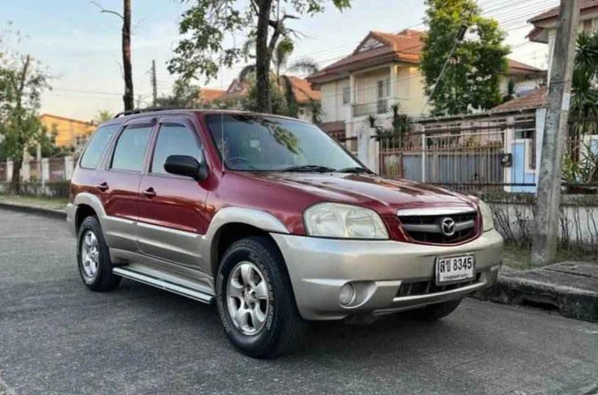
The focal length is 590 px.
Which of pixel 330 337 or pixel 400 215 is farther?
pixel 330 337

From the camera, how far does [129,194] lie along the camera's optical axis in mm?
5146

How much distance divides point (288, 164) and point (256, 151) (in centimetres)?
27

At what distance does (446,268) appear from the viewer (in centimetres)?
375

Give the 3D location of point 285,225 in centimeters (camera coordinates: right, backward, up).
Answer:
(-9, -365, -17)

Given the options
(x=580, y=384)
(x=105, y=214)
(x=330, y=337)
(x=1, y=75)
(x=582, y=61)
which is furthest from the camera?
(x=1, y=75)

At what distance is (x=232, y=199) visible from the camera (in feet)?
13.3

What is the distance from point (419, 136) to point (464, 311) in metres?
4.83

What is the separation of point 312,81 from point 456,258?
101ft

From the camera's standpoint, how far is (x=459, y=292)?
3.88 meters

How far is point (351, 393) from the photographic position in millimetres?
3375

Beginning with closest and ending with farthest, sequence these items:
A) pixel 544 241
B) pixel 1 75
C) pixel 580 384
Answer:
pixel 580 384 → pixel 544 241 → pixel 1 75

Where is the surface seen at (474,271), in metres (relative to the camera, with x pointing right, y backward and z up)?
(1.17, -3.96, -0.50)

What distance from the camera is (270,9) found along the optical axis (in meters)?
10.7

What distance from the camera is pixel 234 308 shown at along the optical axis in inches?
159

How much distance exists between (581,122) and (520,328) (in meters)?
3.95

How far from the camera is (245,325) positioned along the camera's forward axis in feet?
13.0

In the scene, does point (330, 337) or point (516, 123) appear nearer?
point (330, 337)

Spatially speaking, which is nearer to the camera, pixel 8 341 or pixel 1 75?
pixel 8 341

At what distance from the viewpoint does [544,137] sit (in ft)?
21.7

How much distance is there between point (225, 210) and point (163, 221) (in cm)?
87

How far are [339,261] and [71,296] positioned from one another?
133 inches

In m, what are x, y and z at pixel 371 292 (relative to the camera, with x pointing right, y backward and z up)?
(0.43, -3.50, -0.56)
